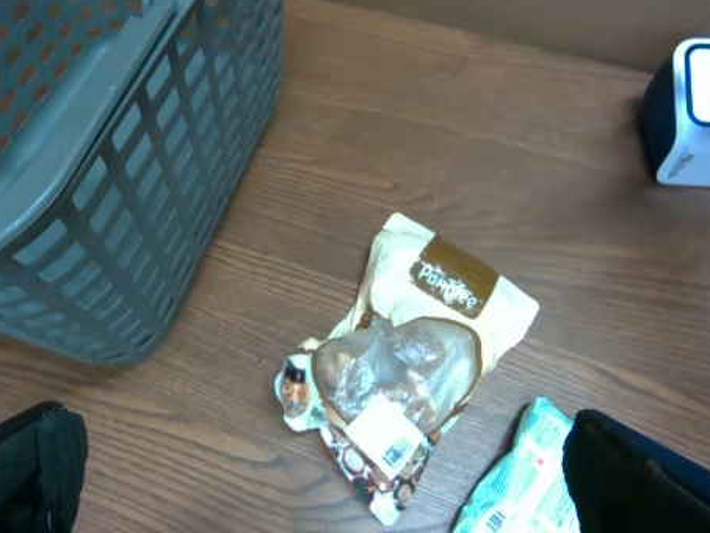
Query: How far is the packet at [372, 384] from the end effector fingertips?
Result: About 30.1 cm straight-line.
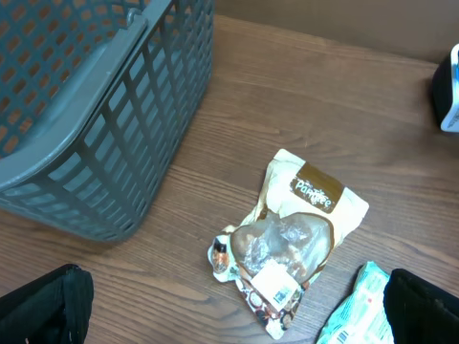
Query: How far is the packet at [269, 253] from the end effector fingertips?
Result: About 30.2 cm straight-line.
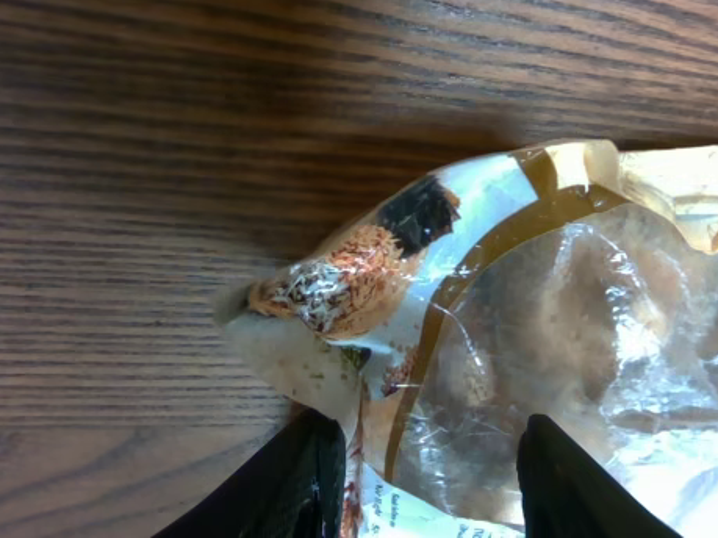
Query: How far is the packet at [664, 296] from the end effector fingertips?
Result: About 5.7 cm straight-line.
